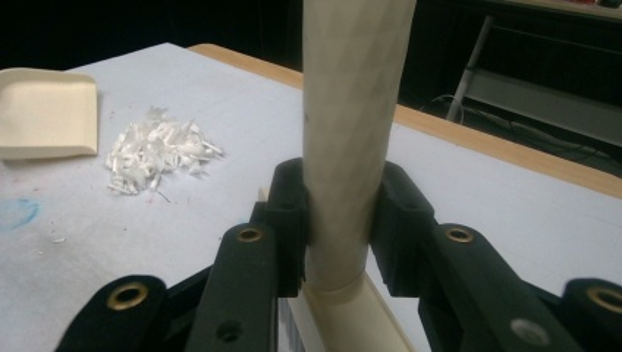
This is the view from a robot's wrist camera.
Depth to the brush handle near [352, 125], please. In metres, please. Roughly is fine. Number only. 0.07
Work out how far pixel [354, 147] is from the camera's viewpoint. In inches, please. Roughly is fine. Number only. 3
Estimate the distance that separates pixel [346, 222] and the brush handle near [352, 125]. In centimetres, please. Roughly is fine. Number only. 3
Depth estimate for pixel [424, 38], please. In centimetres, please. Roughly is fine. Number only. 163
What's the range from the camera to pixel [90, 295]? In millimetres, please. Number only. 230
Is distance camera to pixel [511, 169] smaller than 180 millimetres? Nope
